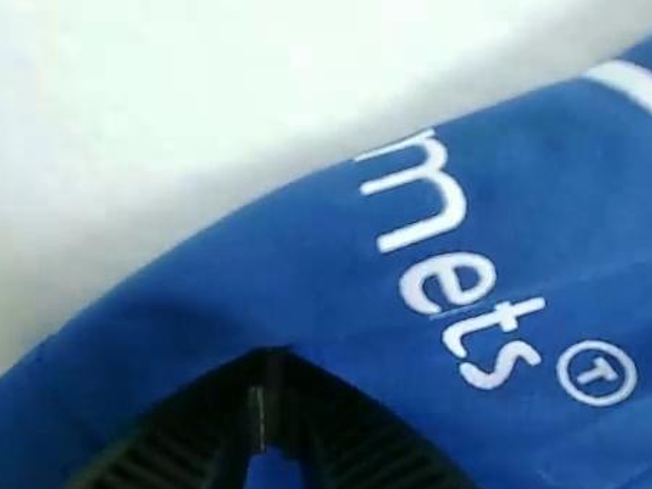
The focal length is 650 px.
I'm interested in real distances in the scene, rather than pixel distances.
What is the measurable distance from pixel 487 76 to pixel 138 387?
0.081m

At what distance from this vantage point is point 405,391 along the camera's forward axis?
12.3 cm

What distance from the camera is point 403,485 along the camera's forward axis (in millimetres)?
91

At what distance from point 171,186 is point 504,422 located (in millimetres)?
77

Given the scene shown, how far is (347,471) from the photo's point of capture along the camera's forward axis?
94 mm

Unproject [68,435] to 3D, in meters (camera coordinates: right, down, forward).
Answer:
(-0.048, 0.036, 0.120)

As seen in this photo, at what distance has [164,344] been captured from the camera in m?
0.116

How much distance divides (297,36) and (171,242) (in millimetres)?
40

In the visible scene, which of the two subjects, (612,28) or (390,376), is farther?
(390,376)

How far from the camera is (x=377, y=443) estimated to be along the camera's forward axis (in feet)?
0.328

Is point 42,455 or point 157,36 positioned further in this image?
point 42,455

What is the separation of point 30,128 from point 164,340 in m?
0.041

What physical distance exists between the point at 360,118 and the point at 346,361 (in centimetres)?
4.5

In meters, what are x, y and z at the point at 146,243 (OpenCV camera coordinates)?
(-0.031, 0.000, 0.112)

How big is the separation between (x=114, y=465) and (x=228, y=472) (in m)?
0.017

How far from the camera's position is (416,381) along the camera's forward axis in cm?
12.3

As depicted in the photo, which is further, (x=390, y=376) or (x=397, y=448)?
(x=390, y=376)

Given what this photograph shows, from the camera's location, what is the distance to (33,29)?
0.323 feet

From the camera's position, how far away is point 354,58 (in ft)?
0.334

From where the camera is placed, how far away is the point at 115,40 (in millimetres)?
100

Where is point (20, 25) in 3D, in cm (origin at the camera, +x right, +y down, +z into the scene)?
(-4.6, -3.3, 9.8)
